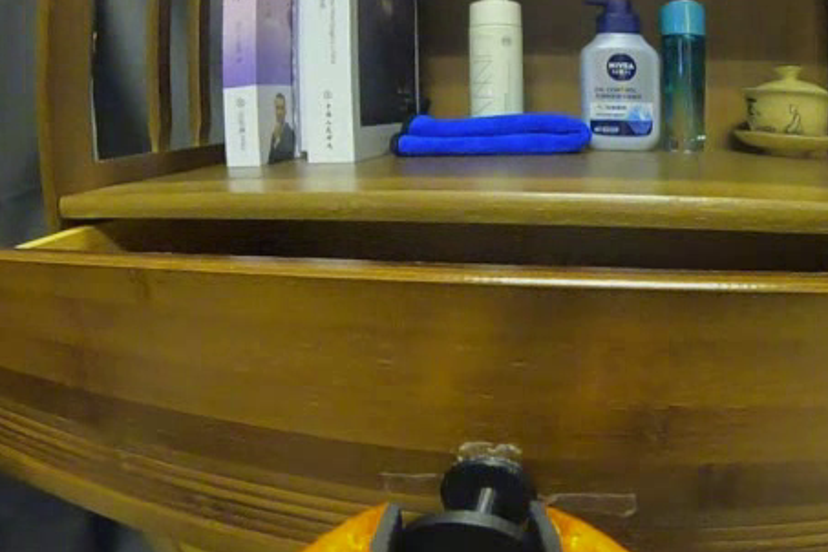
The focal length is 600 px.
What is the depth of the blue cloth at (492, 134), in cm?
42.9
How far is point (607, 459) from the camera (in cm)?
15.3
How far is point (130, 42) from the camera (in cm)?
73.3
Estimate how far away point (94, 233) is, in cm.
29.0
